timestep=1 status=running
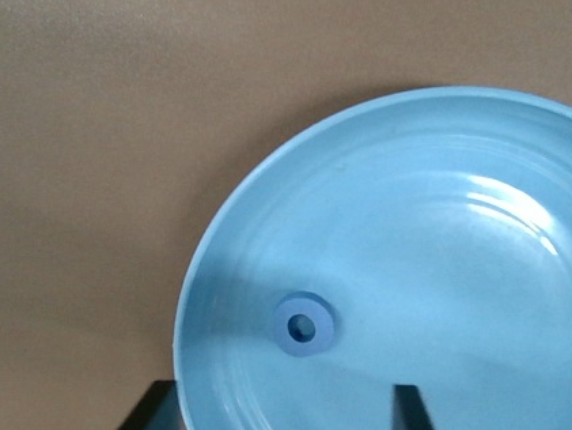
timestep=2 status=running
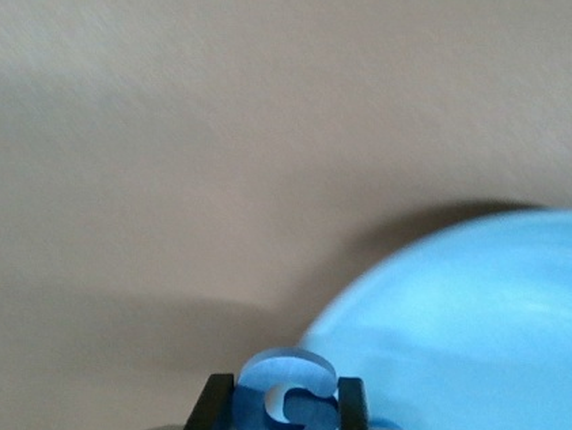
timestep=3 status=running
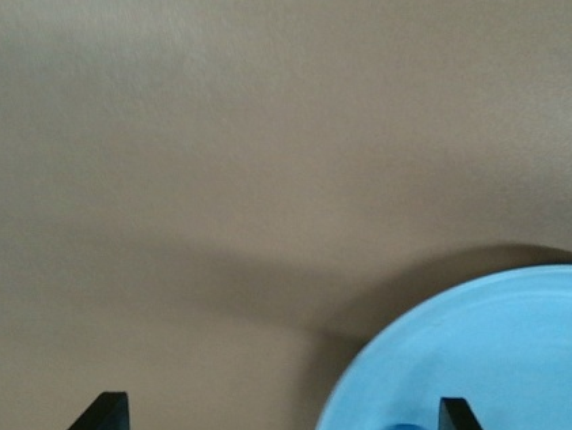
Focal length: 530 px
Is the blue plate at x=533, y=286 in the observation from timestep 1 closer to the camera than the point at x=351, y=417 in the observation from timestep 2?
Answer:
no
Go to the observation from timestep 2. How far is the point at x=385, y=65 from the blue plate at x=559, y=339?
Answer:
approx. 121 millimeters
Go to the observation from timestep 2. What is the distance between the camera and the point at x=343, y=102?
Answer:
approx. 189 millimeters
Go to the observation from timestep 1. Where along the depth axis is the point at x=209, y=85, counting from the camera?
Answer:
approx. 199 millimeters
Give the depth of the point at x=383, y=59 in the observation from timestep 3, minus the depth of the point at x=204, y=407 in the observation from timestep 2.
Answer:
75 millimeters
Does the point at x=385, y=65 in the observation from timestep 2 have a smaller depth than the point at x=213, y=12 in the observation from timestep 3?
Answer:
yes
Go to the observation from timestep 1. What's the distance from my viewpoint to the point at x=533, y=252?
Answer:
approx. 195 millimeters
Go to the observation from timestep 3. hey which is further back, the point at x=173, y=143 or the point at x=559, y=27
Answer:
the point at x=173, y=143
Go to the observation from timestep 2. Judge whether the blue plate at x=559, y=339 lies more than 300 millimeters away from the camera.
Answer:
no
